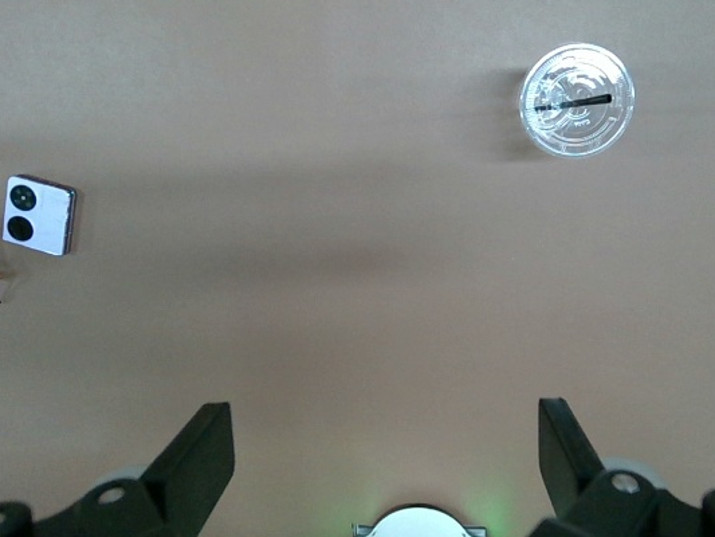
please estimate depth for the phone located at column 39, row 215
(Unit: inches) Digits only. 24.5
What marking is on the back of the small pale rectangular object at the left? two round black circles
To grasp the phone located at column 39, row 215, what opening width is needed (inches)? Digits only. 3.2
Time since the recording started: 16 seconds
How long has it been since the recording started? 16 seconds
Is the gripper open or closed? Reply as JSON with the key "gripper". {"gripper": "open"}
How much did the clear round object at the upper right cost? The photo can't tell me what it cost.
